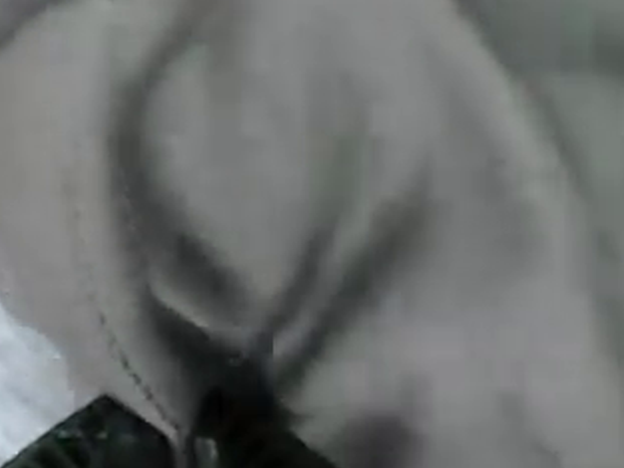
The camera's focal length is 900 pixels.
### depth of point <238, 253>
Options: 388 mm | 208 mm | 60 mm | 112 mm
112 mm

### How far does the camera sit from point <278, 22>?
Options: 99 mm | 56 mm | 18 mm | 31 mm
99 mm

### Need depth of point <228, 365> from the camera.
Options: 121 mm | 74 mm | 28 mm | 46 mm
121 mm

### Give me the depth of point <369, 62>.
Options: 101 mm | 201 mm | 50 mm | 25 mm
101 mm

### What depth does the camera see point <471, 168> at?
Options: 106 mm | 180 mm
106 mm

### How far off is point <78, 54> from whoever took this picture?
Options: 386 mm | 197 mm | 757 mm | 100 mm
100 mm

